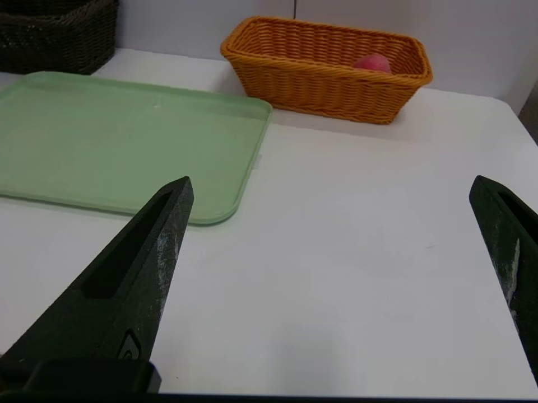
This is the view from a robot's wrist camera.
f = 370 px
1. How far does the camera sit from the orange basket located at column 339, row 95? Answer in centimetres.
51.4 cm
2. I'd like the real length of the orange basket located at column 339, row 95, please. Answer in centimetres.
26.7 cm
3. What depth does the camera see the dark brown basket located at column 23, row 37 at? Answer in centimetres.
50.5 cm
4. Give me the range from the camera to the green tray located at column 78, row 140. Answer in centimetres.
44.7 cm
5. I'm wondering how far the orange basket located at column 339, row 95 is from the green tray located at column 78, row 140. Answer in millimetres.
345 mm
